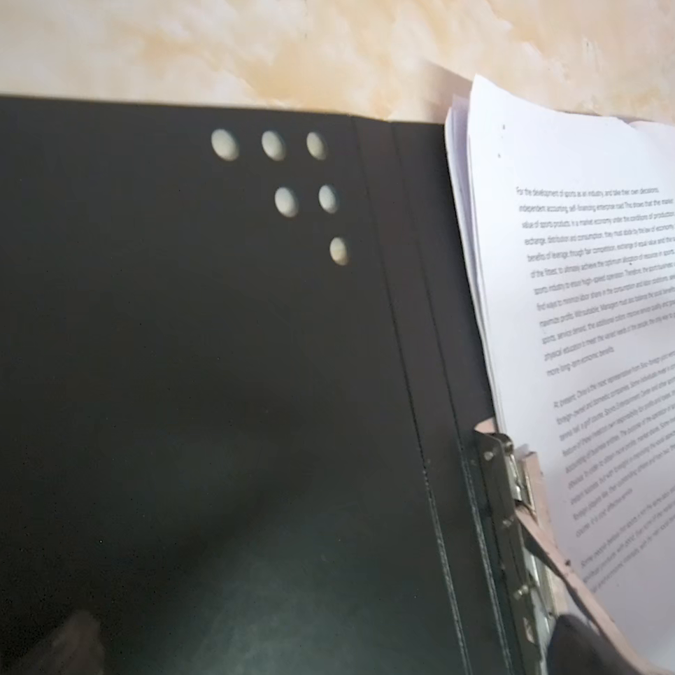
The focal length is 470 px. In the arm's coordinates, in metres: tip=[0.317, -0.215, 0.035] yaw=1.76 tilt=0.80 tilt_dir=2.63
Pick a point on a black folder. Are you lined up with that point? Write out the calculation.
Black folder: at (43, 383)
Spot straight below the gripper: (248, 602)
Error right in the image: about -0.048 m
Error up in the image: about 0.049 m
Image right, in the arm's axes = (cos(yaw), sin(yaw)) = (cos(1.76), sin(1.76)) = (-0.188, 0.982)
Image up, in the arm's axes = (-sin(yaw), cos(yaw)) = (-0.982, -0.188)
Move = error right * image right + error up * image up = -0.048 * (-0.188, 0.982) + 0.049 * (-0.982, -0.188) = (-0.039, -0.056) m
Target = tip + move = (0.317, -0.215) + (-0.039, -0.056) = (0.278, -0.271) m
Length of the move = sqrt((-0.039)^2 + (-0.056)^2) = 0.068 m
Lined up (within 0.02 m)? 0.068 >= 0.02, so no
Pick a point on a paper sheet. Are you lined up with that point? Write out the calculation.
Paper sheet: at (580, 205)
Spot straight below the gripper: (248, 602)
Error right in the image: about 0.169 m
Error up in the image: about 0.139 m
Image right, in the arm's axes = (cos(yaw), sin(yaw)) = (cos(1.76), sin(1.76)) = (-0.188, 0.982)
Image up, in the arm's axes = (-sin(yaw), cos(yaw)) = (-0.982, -0.188)
Move = error right * image right + error up * image up = 0.169 * (-0.188, 0.982) + 0.139 * (-0.982, -0.188) = (-0.168, 0.140) m
Target = tip + move = (0.317, -0.215) + (-0.168, 0.140) = (0.149, -0.075) m
Length of the move = sqrt((-0.168)^2 + 0.140^2) = 0.219 m
Lined up (within 0.02 m)? 0.219 >= 0.02, so no
